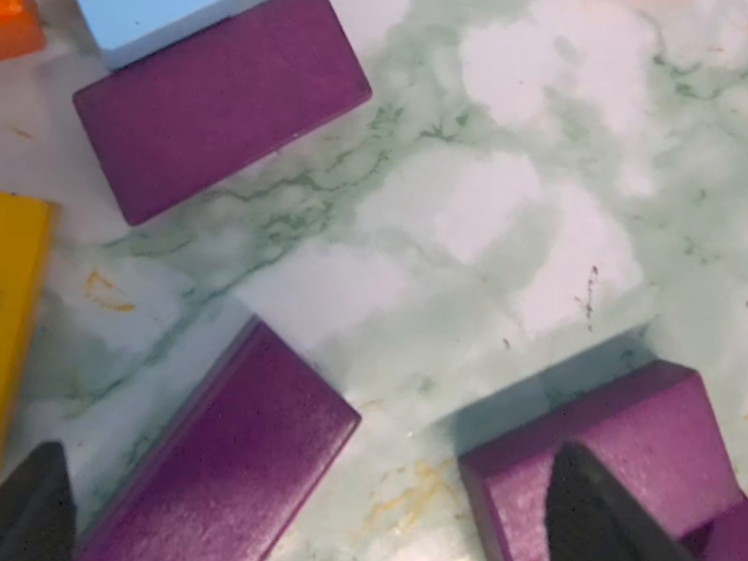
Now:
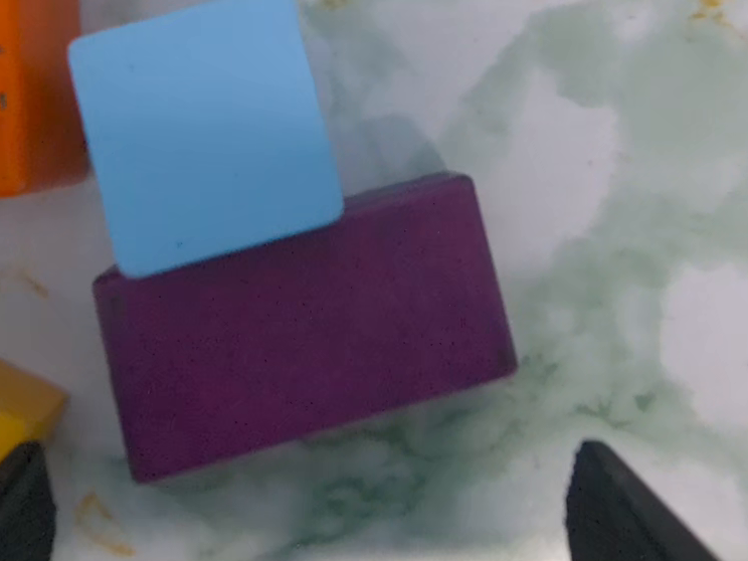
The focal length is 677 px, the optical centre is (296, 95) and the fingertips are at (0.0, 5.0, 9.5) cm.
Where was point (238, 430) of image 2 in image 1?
[197, 172]
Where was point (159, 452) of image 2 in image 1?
[144, 199]
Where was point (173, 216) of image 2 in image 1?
[130, 10]
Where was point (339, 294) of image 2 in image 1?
[247, 66]
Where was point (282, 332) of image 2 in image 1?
[214, 99]
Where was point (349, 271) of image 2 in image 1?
[251, 49]
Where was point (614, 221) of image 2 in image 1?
[419, 8]
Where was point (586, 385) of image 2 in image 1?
[423, 117]
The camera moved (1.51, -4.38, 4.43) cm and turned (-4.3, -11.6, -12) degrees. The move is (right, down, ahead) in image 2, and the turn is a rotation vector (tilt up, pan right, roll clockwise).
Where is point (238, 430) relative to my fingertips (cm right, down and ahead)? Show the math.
Same point in image 1: (197, 172)
Lens distortion: small
With the camera's turn undone = (197, 172) rotated by (4.3, 11.6, 12) degrees = (326, 113)
Shift in y = 113 - 430 = -317 px
Pixels from centre = 113 - 95 = 18 px
Depth = (focal length * move down - pixels from centre * move ahead) / shift = (677 * (-4.38) - 18 * 4.43) / (-317) = (-2965.26 - 79.74) / (-317) = -3045 / (-317) = 9.6 cm
Right of the camera ≈ -0.8 cm
Down from the camera ≈ 4.5 cm
From the fingertips = (right, down, depth) - fingertips = (-0.8, 4.5, 9.6) - (0.0, 5.0, 9.5) = (-0.8, -0.5, 0.1) cm
Is that point where the fingertips would close? yes
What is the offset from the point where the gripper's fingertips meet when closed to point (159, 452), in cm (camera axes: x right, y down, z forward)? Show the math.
Same point in image 1: (144, 199)
Lens distortion: small
With the camera's turn undone = (144, 199) rotated by (4.3, 11.6, 12) degrees = (271, 127)
Shift in y = 127 - 452 = -325 px
Pixels from centre = 127 - 95 = 32 px
Depth = (focal length * move down - pixels from centre * move ahead) / shift = (677 * (-4.38) - 32 * 4.43) / (-325) = (-2965.26 - 141.76) / (-325) = -3107.02 / (-325) = 9.6 cm
Right of the camera ≈ -1.9 cm
Down from the camera ≈ 4.8 cm
From the fingertips = (right, down, depth) - fingertips = (-1.9, 4.8, 9.6) - (0.0, 5.0, 9.5) = (-1.9, -0.2, 0.1) cm
Is that point where the fingertips would close? yes
